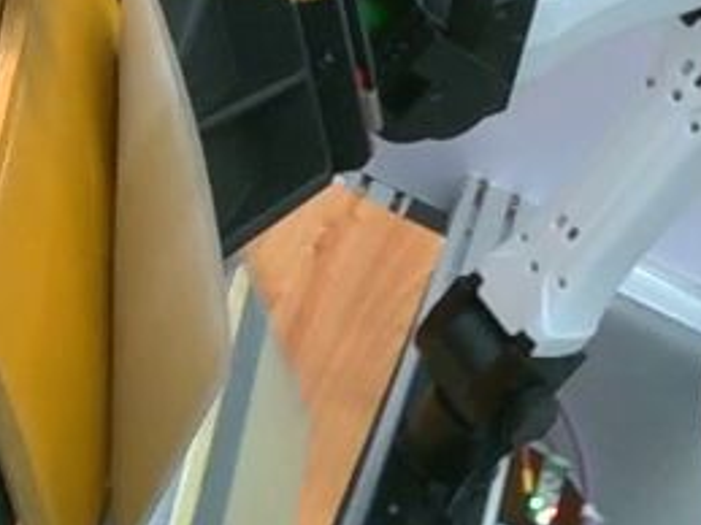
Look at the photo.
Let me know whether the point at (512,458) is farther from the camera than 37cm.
yes
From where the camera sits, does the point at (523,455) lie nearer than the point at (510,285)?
no
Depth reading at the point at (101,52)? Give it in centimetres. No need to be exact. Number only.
15
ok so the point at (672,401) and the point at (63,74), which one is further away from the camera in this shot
point at (672,401)
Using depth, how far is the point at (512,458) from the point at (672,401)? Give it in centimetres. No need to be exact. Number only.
17
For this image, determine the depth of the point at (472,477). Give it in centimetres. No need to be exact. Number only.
72
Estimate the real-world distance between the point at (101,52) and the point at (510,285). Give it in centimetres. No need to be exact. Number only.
50
